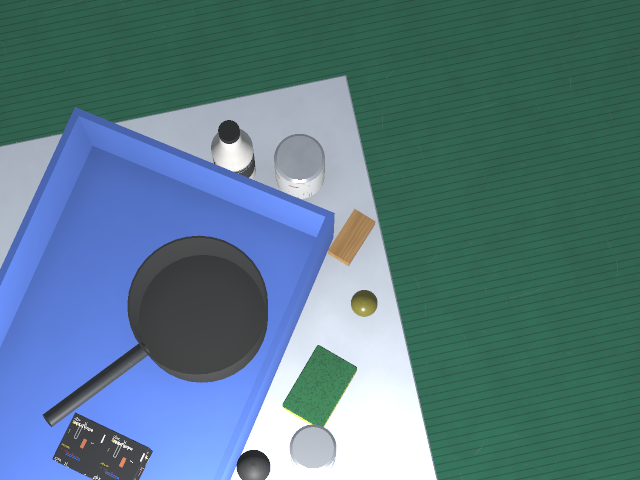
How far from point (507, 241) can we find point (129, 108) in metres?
0.789

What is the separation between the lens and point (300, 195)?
269.9cm

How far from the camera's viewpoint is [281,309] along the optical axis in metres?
2.689

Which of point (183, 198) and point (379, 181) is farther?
point (379, 181)

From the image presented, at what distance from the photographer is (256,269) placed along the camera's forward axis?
2584 mm

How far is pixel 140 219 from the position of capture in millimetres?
2716

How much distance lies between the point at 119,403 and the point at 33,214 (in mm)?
317

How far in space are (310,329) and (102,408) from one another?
327 mm

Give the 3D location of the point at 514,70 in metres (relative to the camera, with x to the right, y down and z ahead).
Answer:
(0.387, -0.337, 3.603)

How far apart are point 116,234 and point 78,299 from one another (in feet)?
0.369

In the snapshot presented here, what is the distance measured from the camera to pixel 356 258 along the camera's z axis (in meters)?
2.708

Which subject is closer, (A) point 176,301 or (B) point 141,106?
(A) point 176,301

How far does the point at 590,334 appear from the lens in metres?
3.496

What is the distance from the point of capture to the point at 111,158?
2.735 m

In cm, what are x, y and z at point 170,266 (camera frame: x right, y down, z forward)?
(-22.2, 3.9, 269.7)

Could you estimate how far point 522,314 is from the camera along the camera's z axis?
350.4 centimetres

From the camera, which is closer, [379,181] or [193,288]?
[193,288]
